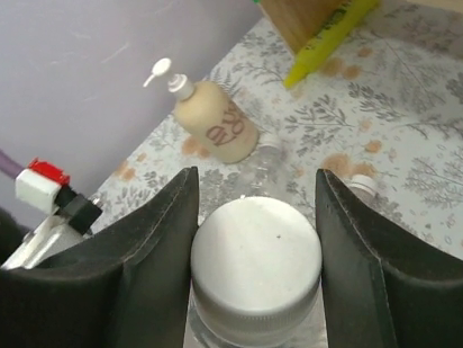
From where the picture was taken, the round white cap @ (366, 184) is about 0.481 m away.
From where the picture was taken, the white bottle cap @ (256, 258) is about 0.121 m away.
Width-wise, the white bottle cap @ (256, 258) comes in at 0.034 m.
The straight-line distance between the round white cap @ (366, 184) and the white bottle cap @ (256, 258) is 0.379 m.
